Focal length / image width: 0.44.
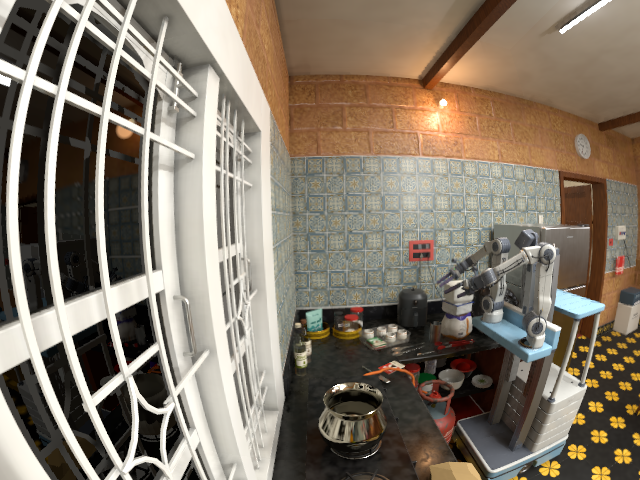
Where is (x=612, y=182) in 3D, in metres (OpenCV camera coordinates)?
(3.837, -0.754, 2.193)

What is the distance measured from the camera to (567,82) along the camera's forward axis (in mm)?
1544

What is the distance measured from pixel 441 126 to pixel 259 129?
73.70 inches

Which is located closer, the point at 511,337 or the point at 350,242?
the point at 511,337

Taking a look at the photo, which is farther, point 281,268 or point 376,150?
point 376,150

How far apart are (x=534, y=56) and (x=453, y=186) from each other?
133.1 centimetres

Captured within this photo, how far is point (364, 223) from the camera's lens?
2.183 meters

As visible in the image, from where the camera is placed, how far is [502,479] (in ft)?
3.238

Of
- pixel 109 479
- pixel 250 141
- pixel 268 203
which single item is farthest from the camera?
pixel 268 203

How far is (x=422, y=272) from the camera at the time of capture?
2223mm

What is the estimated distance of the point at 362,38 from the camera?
1.545 metres

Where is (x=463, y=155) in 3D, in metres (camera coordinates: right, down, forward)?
(1.251, -0.737, 2.159)

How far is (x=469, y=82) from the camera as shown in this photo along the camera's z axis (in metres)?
2.027

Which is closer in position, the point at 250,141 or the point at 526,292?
the point at 250,141

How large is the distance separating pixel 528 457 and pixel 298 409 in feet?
4.748

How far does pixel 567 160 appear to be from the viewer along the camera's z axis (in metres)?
2.173

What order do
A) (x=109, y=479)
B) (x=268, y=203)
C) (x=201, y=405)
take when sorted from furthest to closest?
(x=268, y=203)
(x=201, y=405)
(x=109, y=479)

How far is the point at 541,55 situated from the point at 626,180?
2886 mm

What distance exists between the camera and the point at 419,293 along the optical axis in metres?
1.956

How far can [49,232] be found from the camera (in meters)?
0.146

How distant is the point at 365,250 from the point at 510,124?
75.66 inches

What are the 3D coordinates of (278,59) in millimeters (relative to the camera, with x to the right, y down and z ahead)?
(-245, -1067, 1415)

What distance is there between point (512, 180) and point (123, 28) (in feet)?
9.356
